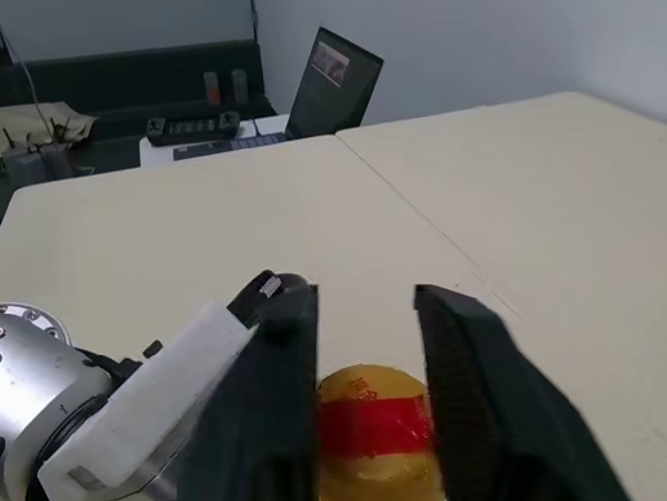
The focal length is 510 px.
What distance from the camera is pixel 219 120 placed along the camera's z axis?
107.4cm

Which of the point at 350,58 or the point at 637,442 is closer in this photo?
the point at 637,442

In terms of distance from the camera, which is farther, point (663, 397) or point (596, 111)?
point (596, 111)

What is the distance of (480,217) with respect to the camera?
472 millimetres

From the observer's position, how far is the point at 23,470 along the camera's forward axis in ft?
0.489

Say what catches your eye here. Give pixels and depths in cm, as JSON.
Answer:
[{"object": "yellow cap", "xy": [377, 462], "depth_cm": 8.8}]

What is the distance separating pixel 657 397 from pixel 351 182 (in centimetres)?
33.7

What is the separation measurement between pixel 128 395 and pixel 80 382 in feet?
0.128

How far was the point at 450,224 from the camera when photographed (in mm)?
465

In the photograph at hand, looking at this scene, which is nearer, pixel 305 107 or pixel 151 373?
pixel 151 373

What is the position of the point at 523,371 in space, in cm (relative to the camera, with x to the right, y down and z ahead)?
(2.6, 1.6, 6.9)

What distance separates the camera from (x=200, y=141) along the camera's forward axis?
1034mm

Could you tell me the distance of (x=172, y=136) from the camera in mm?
1014

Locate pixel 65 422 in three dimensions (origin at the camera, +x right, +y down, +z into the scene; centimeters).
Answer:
(-8.5, 5.5, 15.6)

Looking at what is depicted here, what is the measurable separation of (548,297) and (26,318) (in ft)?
1.081

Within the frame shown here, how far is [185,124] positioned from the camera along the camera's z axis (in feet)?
3.457

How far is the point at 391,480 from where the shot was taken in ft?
0.286

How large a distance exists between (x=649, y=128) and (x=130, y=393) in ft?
2.290
